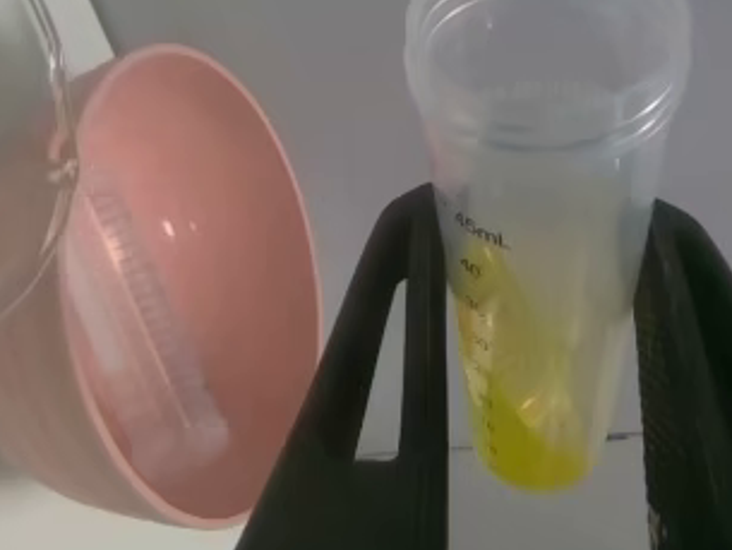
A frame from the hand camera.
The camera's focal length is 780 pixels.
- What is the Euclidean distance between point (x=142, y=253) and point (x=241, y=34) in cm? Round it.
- Close to 10 centimetres.
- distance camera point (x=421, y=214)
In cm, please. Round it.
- About 12 centimetres from the camera.
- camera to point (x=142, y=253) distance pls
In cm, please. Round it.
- I'd say 29 centimetres.
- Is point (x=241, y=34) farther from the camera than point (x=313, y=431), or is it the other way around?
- Point (x=241, y=34), it's more distant.
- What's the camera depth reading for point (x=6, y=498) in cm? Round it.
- That's 26 centimetres.
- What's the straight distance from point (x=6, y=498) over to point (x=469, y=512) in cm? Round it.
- Somewhere around 28 centimetres.
